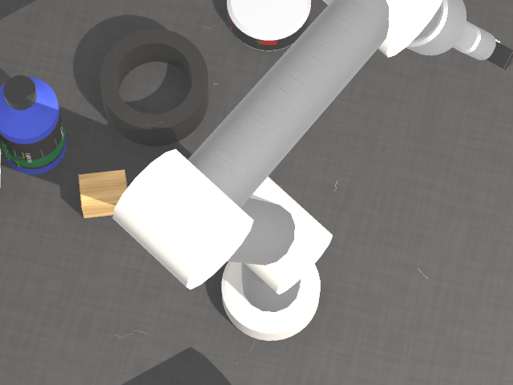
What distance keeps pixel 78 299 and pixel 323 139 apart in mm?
292

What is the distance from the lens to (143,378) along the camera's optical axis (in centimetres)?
197.9

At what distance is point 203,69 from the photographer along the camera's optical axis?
2.03 m

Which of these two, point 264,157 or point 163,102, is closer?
point 264,157

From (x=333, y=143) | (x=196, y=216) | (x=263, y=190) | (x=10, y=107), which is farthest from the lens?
(x=333, y=143)

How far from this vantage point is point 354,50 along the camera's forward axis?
1.68 m

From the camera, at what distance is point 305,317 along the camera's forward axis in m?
1.97

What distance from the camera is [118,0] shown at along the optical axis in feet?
6.92

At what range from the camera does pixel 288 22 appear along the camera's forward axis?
2.06m

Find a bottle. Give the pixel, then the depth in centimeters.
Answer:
[30, 125], 194.4 centimeters

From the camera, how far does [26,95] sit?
1.92m

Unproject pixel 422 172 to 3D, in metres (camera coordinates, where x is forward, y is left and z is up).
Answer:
(2.049, -0.165, 0.020)

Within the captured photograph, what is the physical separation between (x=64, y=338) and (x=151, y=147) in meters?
0.21

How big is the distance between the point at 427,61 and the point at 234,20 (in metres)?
0.20

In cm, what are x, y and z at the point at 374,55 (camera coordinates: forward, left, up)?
(209.0, -12.0, 13.8)

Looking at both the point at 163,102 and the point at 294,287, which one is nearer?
the point at 294,287

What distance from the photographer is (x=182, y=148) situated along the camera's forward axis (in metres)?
2.06

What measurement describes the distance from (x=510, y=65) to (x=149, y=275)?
0.41 meters
